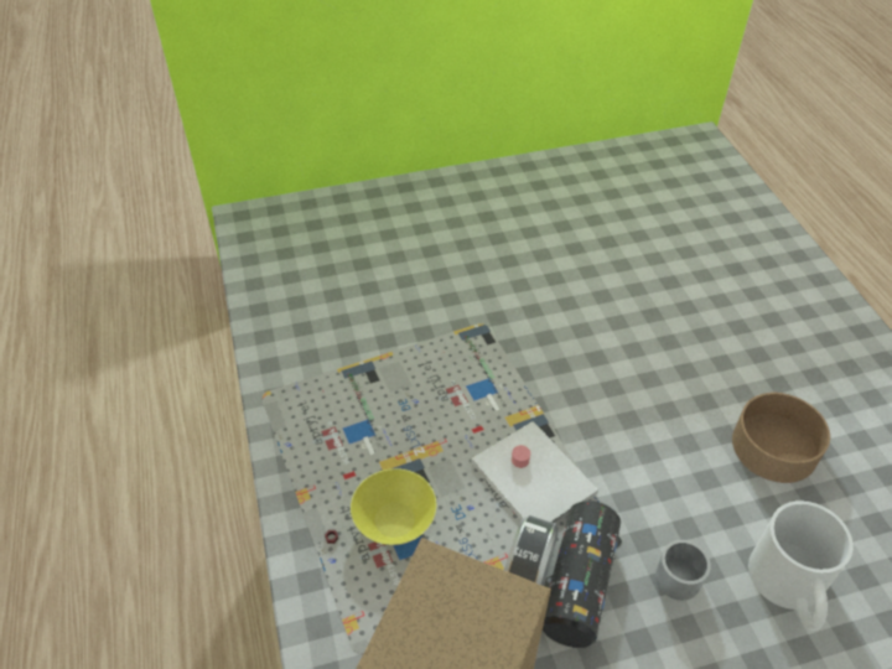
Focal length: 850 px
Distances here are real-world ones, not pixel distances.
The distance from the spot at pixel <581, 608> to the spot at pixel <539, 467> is 18.6 cm.
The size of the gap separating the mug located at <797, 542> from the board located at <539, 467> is 16.3 cm.
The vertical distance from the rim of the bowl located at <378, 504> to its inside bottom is 2.9 cm.
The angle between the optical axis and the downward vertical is 42 deg.
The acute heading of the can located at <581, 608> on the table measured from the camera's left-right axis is 72 deg.
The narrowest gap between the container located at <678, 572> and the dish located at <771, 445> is 14.0 cm.
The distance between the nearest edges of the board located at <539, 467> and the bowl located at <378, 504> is 6.9 cm.
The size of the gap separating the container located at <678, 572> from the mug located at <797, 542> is 5.0 cm.
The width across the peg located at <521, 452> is 2.0 cm.
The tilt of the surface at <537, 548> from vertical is 83 deg.
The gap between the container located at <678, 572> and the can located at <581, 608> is 4.3 cm.
